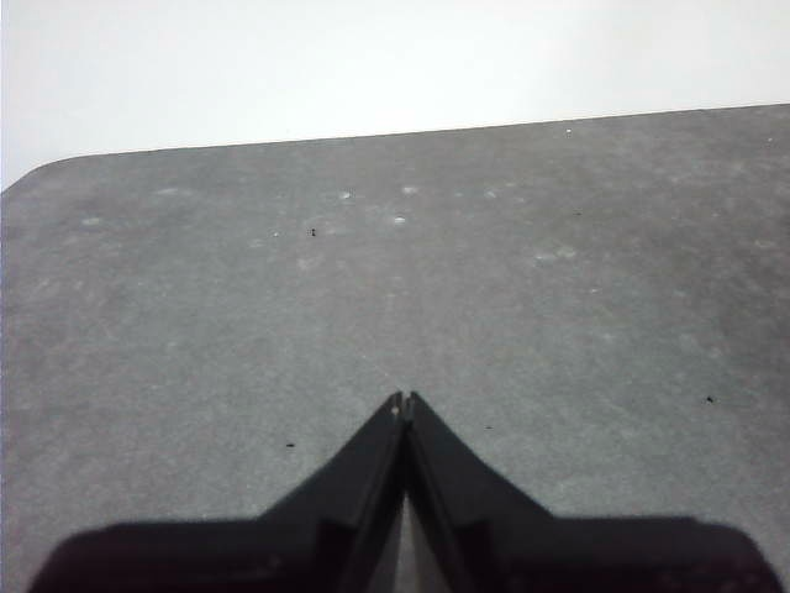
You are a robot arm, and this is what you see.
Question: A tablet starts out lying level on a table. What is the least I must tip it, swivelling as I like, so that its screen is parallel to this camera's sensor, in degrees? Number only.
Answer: 58

